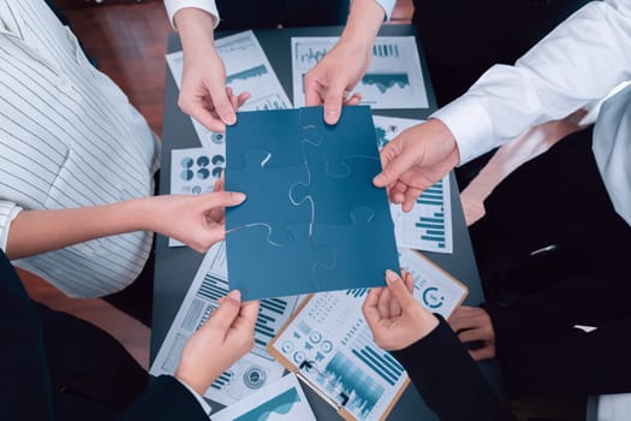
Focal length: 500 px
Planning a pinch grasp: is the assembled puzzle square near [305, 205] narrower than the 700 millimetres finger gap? Yes.
